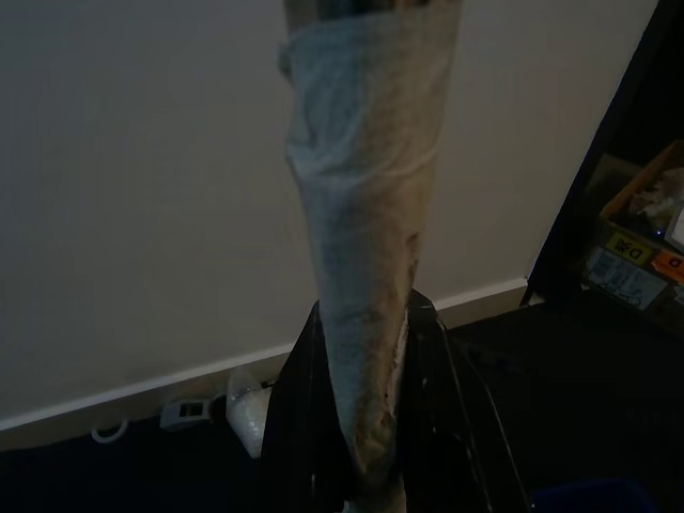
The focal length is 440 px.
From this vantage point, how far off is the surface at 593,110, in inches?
Its depth is about 25.0 in.

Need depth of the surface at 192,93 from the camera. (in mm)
It's 427 mm away.

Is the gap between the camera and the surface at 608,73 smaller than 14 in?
No.

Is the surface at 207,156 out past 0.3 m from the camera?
Yes.

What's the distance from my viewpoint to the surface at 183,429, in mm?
Approximately 727 mm.

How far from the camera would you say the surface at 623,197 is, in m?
Its depth is about 0.960 m.

